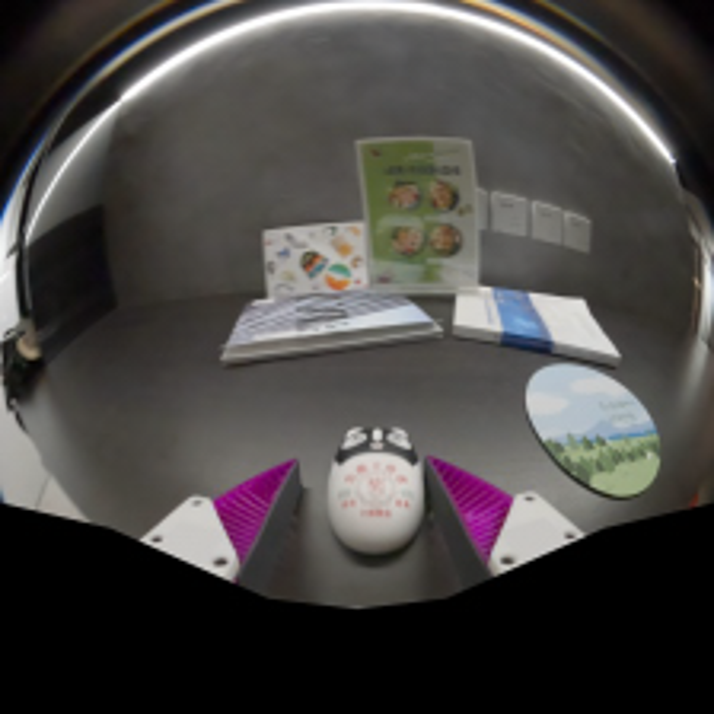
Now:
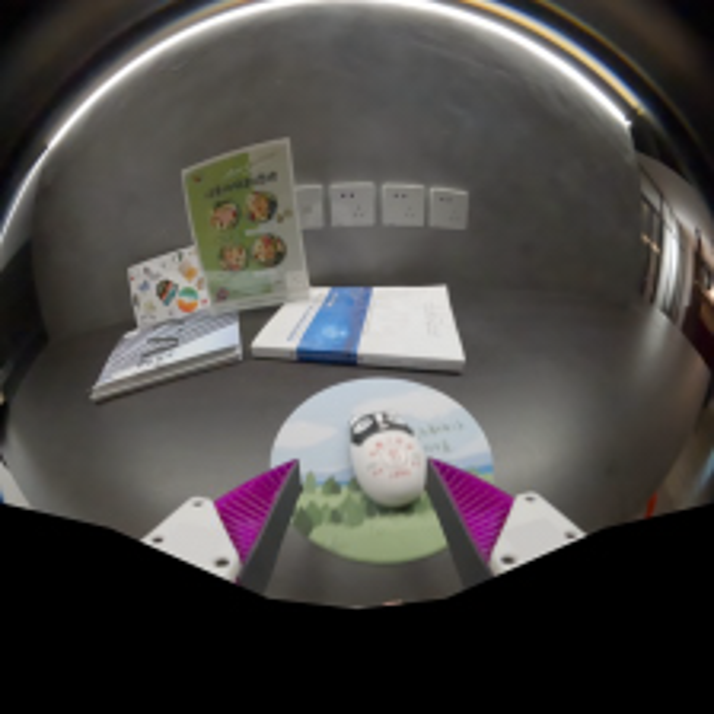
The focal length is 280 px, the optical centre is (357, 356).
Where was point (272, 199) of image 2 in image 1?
[455, 191]
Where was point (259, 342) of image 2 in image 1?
[461, 322]
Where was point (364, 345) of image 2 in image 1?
[556, 336]
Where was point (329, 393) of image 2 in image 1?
[545, 373]
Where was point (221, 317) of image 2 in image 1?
[388, 297]
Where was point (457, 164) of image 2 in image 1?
[583, 194]
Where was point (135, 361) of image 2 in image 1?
[289, 326]
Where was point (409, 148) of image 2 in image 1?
[551, 174]
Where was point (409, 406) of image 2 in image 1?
[601, 387]
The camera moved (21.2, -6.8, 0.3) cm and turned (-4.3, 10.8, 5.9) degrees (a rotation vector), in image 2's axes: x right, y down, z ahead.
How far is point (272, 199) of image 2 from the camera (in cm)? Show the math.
Same point in image 1: (455, 191)
Lens distortion: too large to triangulate
Depth ≈ 41.3 cm
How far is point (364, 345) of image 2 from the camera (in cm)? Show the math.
Same point in image 1: (556, 336)
Lens distortion: too large to triangulate
Depth ≈ 38.0 cm
